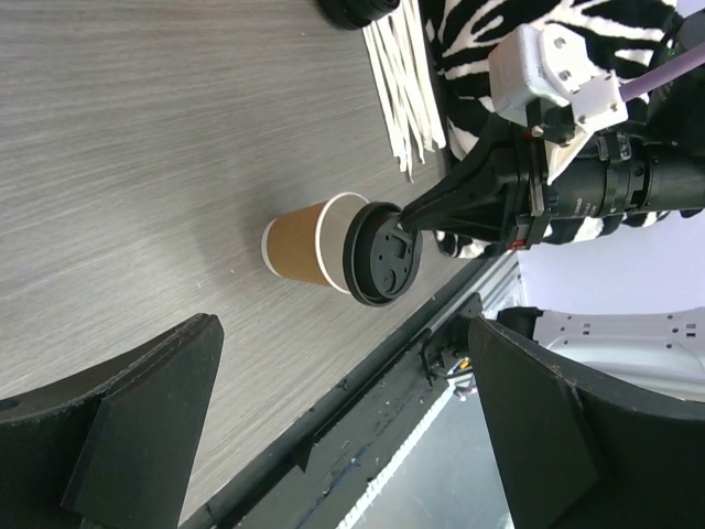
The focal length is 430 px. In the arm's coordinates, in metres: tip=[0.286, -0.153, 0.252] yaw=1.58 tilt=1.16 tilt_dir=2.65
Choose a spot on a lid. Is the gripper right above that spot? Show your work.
Lid: at (380, 252)
Spot straight below the gripper: (99, 305)
Offset right in the image: about 0.156 m
Offset up in the image: about 0.041 m
Image right, in the arm's axes = (cos(yaw), sin(yaw)) = (cos(1.58), sin(1.58)) = (-0.009, 1.000)
Image up, in the arm's axes = (-sin(yaw), cos(yaw)) = (-1.000, -0.009)
Move = offset right * image right + offset up * image up = 0.156 * (-0.009, 1.000) + 0.041 * (-1.000, -0.009) = (-0.042, 0.156) m
Target = tip + move = (0.286, -0.153) + (-0.042, 0.156) = (0.244, 0.003) m
Length of the move = sqrt((-0.042)^2 + 0.156^2) = 0.162 m
Lined up (within 0.02 m)? 0.162 >= 0.02, so no
